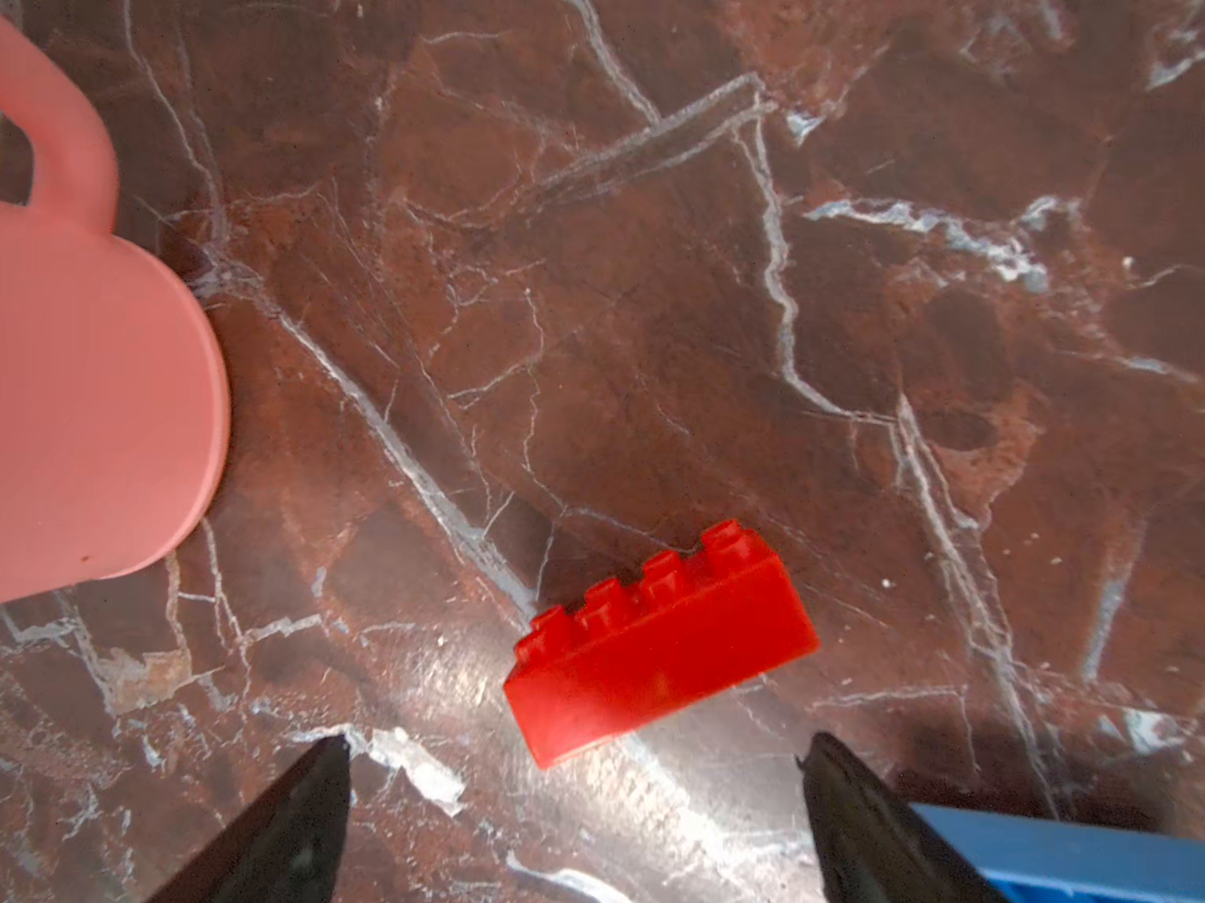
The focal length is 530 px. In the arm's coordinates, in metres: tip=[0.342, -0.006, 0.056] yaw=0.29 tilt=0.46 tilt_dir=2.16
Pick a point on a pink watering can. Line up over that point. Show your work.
Pink watering can: pixel (26, 383)
Going straight down, the gripper lands at: (582, 721)
Gap right in the image: about -0.110 m
Gap up in the image: about 0.067 m
Image right, in the arm's axes = (cos(yaw), sin(yaw)) = (cos(0.29), sin(0.29)) = (0.958, 0.286)
Image up, in the arm's axes = (-sin(yaw), cos(yaw)) = (-0.286, 0.958)
Move = gap right * image right + gap up * image up = -0.110 * (0.958, 0.286) + 0.067 * (-0.286, 0.958) = (-0.125, 0.033) m
Target = tip + move = (0.342, -0.006) + (-0.125, 0.033) = (0.217, 0.027) m
Length of the move = sqrt((-0.125)^2 + 0.033^2) = 0.129 m
Already lined up (within 0.02 m)? 0.129 >= 0.02, so no
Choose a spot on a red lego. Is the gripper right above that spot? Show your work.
Red lego: pixel (664, 641)
Going straight down, the gripper lands at: (582, 721)
Gap right in the image: about 0.017 m
Gap up in the image: about 0.017 m
Image right, in the arm's axes = (cos(yaw), sin(yaw)) = (cos(0.29), sin(0.29)) = (0.958, 0.286)
Image up, in the arm's axes = (-sin(yaw), cos(yaw)) = (-0.286, 0.958)
Move = gap right * image right + gap up * image up = 0.017 * (0.958, 0.286) + 0.017 * (-0.286, 0.958) = (0.011, 0.021) m
Target = tip + move = (0.342, -0.006) + (0.011, 0.021) = (0.353, 0.015) m
Length of the move = sqrt(0.011^2 + 0.021^2) = 0.024 m
Lined up (within 0.02 m)? 0.024 >= 0.02, so no
